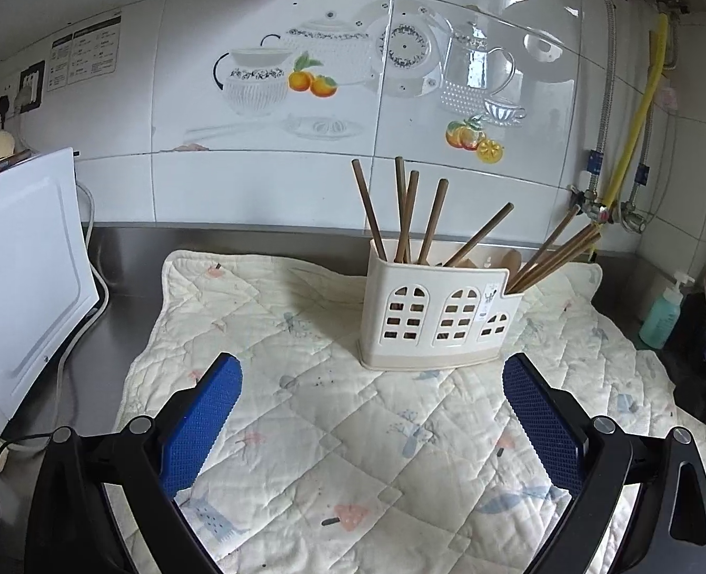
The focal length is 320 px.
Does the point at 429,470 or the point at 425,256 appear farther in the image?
the point at 425,256

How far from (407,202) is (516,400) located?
19.9 cm

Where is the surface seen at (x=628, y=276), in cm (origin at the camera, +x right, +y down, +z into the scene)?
(63.8, -0.9, 55.2)

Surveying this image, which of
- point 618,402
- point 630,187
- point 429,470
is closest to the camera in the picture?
point 429,470

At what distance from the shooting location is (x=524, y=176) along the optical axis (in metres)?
0.452

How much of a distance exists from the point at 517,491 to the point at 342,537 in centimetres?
16.5

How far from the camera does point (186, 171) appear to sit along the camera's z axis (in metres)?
0.404

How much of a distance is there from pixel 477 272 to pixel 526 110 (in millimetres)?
299

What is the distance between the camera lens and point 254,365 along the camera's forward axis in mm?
365

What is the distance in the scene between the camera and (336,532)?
0.669ft

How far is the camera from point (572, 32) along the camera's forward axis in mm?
318

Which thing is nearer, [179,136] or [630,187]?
[179,136]

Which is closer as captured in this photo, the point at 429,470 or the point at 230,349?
the point at 429,470

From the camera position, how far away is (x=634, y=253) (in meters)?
0.547

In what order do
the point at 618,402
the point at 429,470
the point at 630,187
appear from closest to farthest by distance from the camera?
the point at 429,470
the point at 618,402
the point at 630,187

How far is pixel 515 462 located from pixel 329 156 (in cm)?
43.6

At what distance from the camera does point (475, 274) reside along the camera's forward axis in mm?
323

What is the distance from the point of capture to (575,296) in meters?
0.540

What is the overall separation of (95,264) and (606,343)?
0.899 meters

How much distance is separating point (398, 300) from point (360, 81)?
0.288 m

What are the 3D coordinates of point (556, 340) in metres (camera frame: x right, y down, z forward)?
(0.327, 0.093, 0.446)

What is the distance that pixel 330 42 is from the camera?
335mm

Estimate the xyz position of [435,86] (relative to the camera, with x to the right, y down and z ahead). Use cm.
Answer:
(11.1, -27.6, 37.5)
